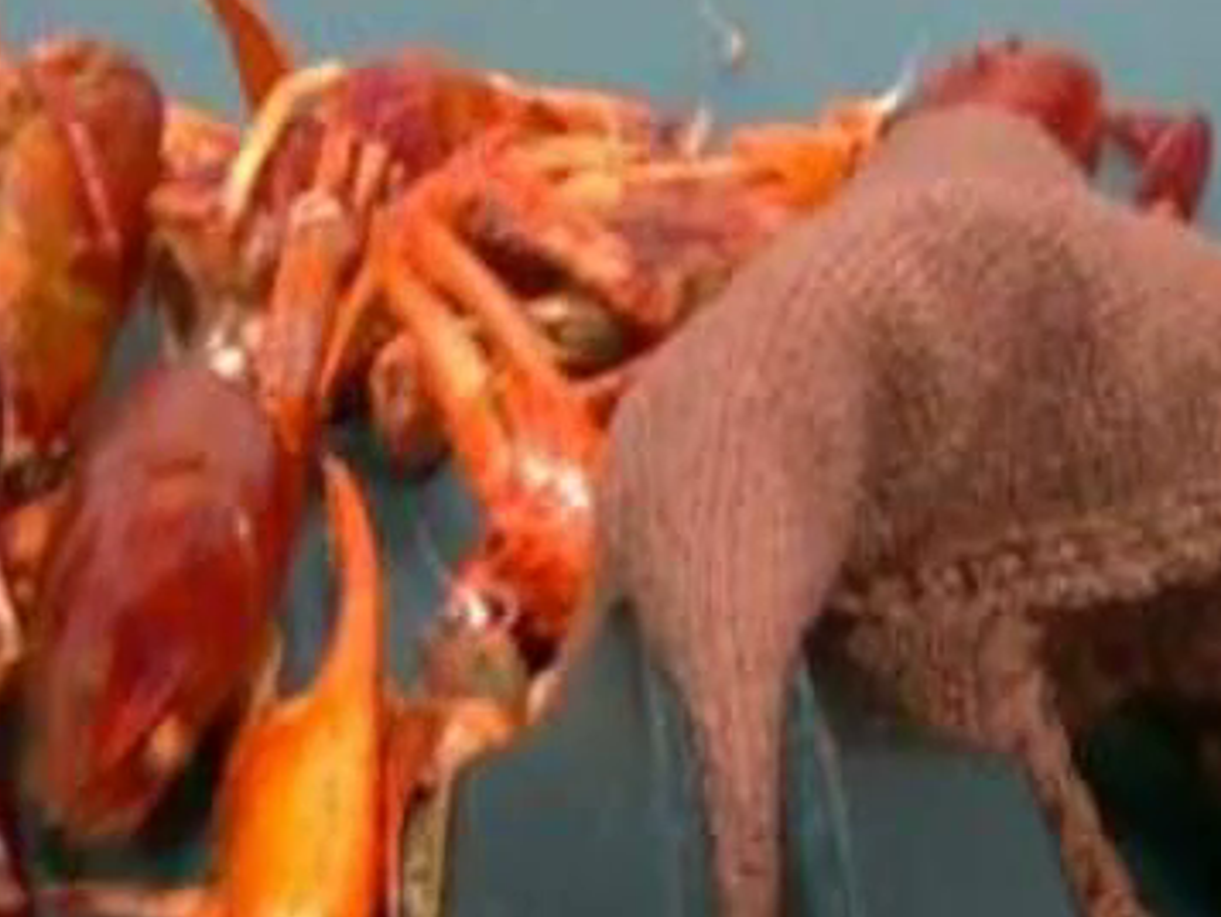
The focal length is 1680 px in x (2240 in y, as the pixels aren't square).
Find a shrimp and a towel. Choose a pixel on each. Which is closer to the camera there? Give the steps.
Shrimp: pixel (165, 559), depth ≈ 17.3 cm
Towel: pixel (1116, 504), depth ≈ 13.9 cm
Comparison: 13.9 < 17.3
Answer: towel
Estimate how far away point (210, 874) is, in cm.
17.6
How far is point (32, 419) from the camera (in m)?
0.195
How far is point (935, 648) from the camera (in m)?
0.137
